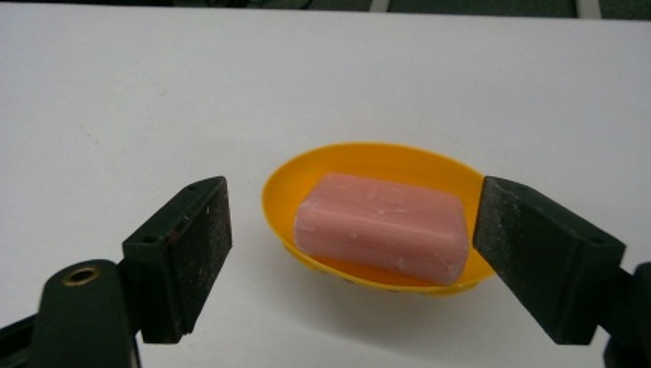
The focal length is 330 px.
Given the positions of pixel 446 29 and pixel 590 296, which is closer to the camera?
pixel 590 296

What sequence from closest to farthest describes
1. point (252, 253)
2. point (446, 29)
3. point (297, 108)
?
point (252, 253) < point (297, 108) < point (446, 29)

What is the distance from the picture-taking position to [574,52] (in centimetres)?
26.8

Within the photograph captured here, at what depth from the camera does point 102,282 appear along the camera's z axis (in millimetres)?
60

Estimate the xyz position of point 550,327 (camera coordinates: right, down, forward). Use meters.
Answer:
(0.051, 0.032, 0.074)

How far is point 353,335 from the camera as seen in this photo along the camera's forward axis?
19.0cm

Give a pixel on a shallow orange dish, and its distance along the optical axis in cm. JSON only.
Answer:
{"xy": [307, 174], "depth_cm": 19.0}

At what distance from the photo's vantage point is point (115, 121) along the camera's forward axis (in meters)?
0.294

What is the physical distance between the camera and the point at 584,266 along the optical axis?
0.066m

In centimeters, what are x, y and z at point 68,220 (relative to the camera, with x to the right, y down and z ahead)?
(-19.5, 2.7, 25.2)

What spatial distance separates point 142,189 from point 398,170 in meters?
0.196

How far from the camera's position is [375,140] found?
251 mm

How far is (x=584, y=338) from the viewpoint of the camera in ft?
0.228

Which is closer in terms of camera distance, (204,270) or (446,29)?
(204,270)

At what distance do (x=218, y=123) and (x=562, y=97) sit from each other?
27.0 cm

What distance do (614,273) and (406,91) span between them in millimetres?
226

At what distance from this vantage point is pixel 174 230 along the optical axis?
7.1cm

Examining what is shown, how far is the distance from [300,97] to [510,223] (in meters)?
0.222
